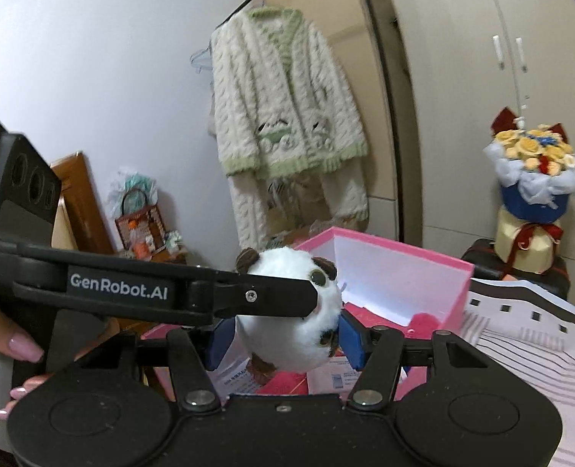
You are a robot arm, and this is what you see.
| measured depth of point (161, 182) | 52.5 inches. |
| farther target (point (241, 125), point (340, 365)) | Point (241, 125). |
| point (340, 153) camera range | 40.5 inches. |
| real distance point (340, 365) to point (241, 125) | 31.2 inches. |
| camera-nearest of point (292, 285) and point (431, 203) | Point (292, 285). |
